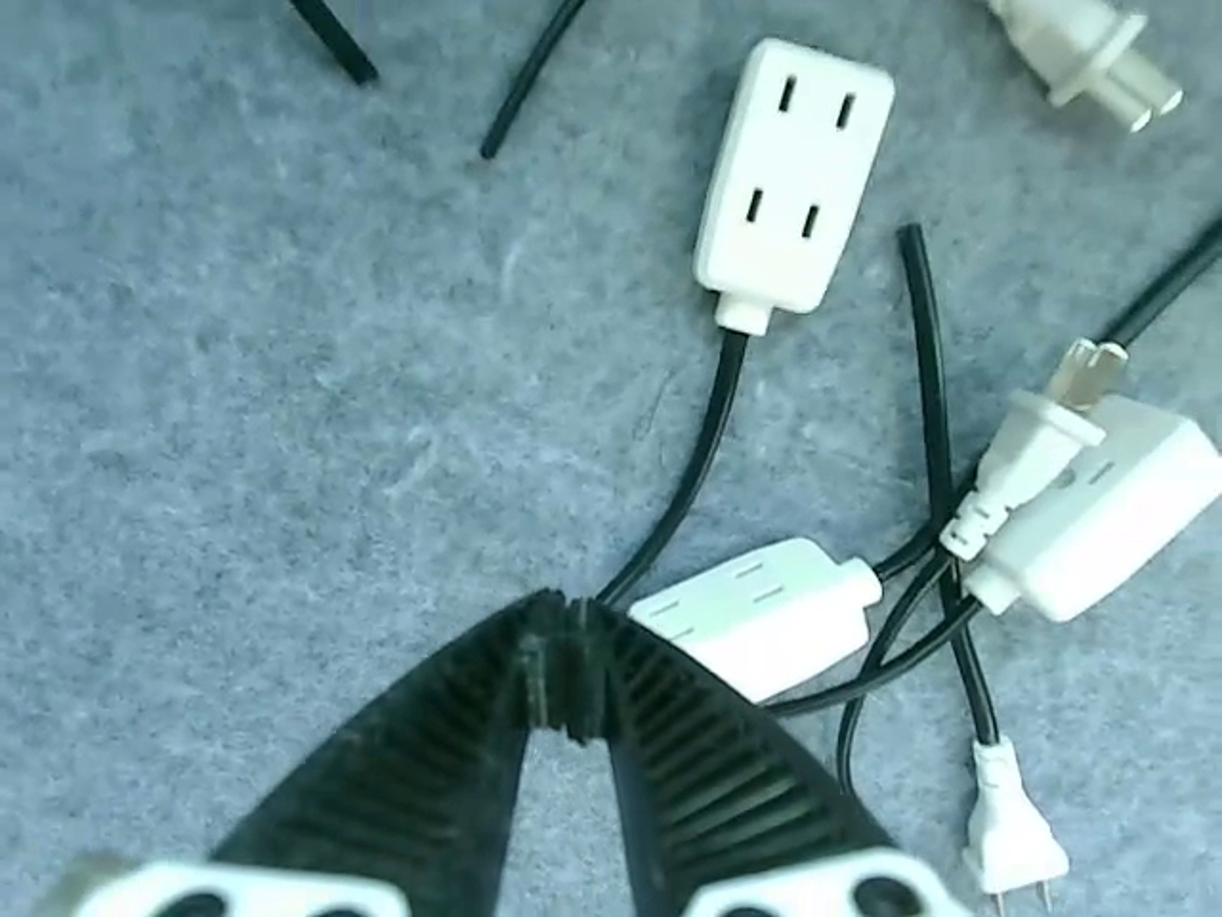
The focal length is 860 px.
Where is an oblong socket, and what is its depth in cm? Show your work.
Position in the image: (755, 612)
Opposite edges: (735, 558), (792, 686)
Apparent span = √((792 − 735)² + (686 − 558)²) = 140 px
Actual span ≈ 3.4 cm
Depth = focal length × actual span / apparent span = 860 × 3.4 / 140 = 20.9 cm
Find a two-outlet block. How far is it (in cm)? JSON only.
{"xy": [793, 172], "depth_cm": 19.1}
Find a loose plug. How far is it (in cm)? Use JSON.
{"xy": [1012, 476], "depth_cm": 20.7}
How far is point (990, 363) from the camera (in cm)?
20.8
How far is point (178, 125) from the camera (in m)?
0.19
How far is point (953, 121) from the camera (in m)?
0.20
